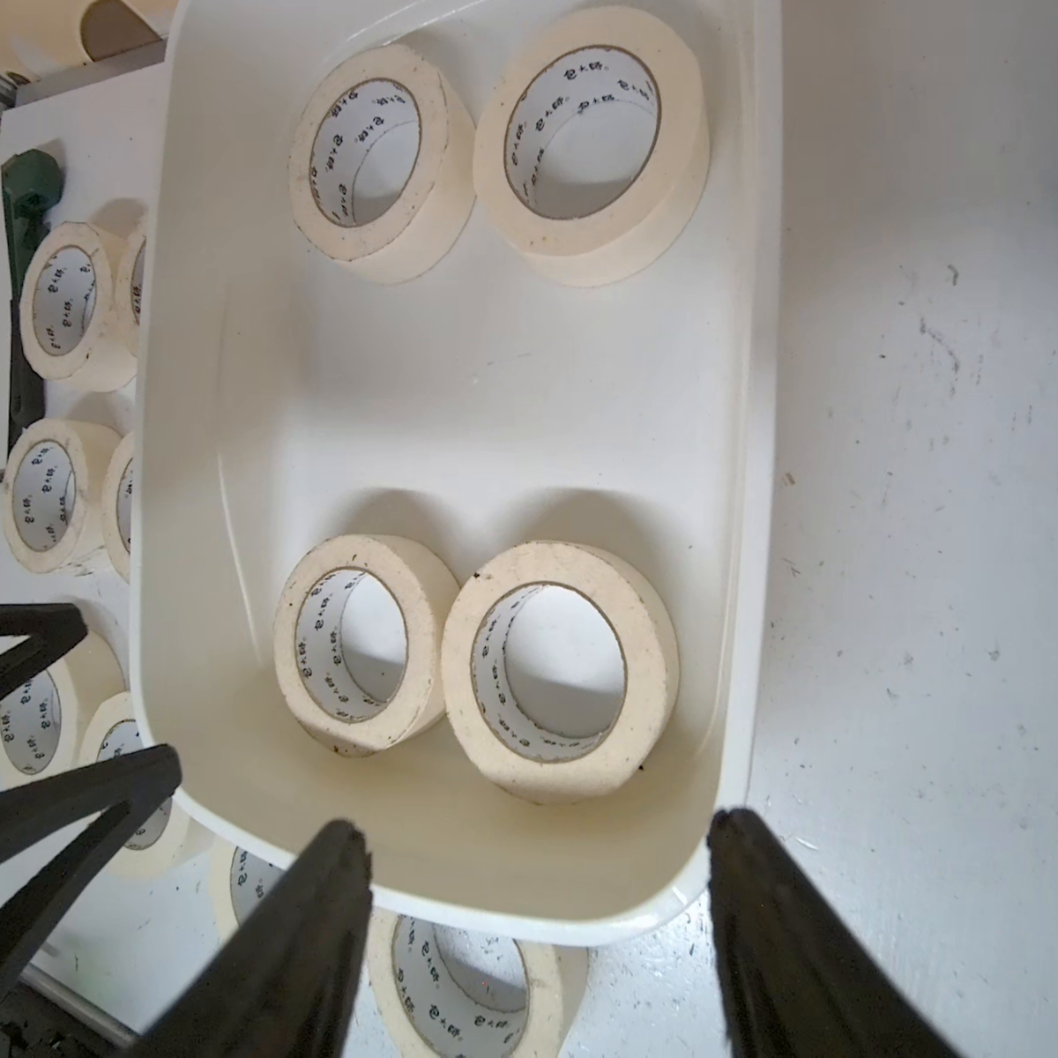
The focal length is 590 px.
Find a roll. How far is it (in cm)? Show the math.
Pixel: (612, 56)
Opposite edges: (513, 60), (682, 228)
Apparent size = √((682 - 513)² + (228 - 60)²) = 238 px
Physical size ≈ 12.1 cm
Distance from the camera = focal length × physical size / apparent size = 590 × 12.1 / 238 = 30.0 cm
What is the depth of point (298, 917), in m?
0.071
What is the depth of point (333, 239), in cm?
34.7
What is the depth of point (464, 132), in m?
0.334
